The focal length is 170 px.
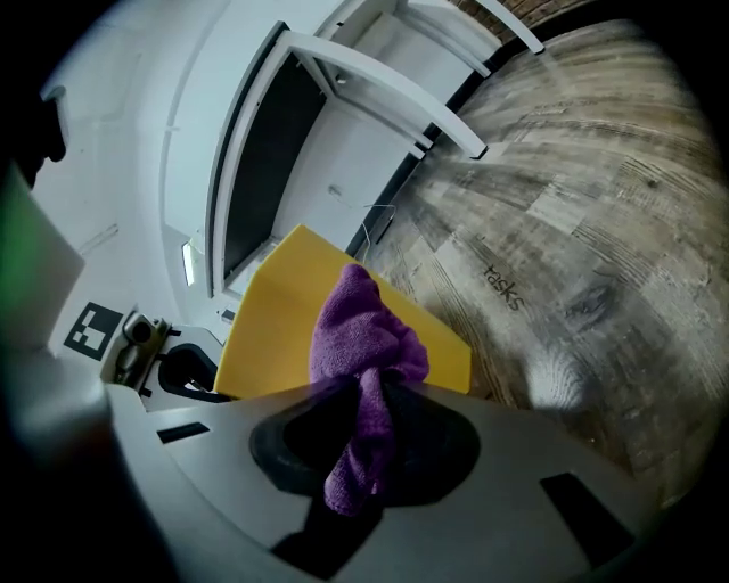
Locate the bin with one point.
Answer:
(273, 326)

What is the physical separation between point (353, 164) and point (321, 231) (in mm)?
564

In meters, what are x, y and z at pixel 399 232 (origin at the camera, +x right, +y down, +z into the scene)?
(0.138, -0.278, 0.754)

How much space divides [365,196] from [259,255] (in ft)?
2.92

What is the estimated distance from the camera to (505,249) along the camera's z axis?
253 mm

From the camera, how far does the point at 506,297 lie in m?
0.22

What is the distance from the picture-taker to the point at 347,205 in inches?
47.09

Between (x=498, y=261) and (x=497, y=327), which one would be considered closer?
(x=497, y=327)

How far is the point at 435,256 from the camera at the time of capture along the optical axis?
43.8 centimetres

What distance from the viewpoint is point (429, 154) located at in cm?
86.9

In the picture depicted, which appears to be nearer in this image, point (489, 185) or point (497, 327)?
point (497, 327)

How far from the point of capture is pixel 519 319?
0.19 m

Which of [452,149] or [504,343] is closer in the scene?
[504,343]

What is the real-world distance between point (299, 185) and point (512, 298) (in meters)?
1.37

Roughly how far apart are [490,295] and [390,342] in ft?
0.79

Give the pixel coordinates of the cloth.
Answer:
[365, 336]

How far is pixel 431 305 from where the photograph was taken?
0.38 metres

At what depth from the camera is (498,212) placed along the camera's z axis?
0.29 meters

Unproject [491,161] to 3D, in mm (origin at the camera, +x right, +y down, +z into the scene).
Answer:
(350, -379, 356)
